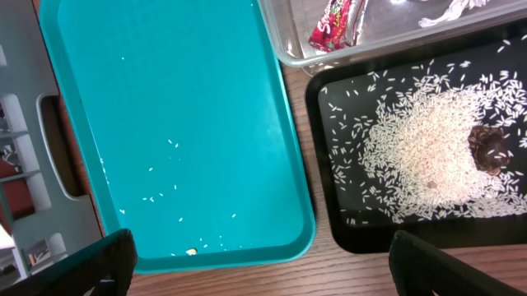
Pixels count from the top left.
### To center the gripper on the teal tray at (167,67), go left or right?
Easy: left.

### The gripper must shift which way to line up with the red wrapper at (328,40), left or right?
Right!

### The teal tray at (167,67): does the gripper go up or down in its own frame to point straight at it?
It's up in the gripper's frame.

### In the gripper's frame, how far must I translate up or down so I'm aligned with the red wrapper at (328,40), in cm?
You'd move 5.8 centimeters up.

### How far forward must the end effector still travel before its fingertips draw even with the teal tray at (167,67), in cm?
Estimated 27.1 centimeters.

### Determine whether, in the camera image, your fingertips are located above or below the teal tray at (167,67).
The fingertips appear below the teal tray at (167,67) in the camera image.

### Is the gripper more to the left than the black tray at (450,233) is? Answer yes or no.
yes

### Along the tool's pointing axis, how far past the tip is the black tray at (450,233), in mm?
137 millimeters along the approach axis.

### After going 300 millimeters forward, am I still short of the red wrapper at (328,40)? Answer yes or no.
no

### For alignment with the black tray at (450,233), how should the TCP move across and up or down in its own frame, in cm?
Shift 19.1 centimeters right and 12.0 centimeters down.

